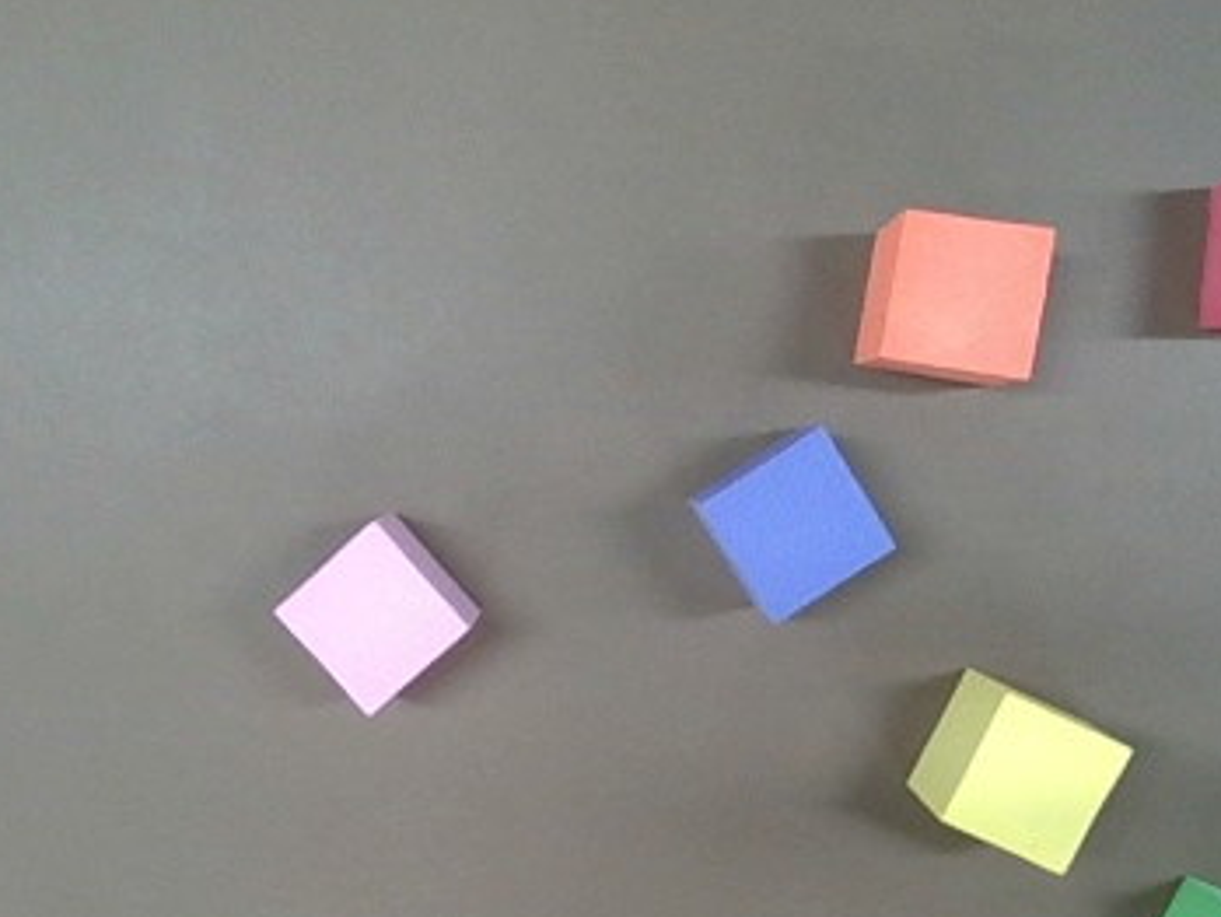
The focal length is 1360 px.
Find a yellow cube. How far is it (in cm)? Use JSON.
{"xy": [1016, 771], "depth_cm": 57.8}
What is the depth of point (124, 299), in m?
0.626
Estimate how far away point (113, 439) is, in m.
0.637
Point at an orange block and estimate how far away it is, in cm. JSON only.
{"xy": [953, 299], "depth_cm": 55.0}
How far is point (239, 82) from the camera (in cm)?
60.9
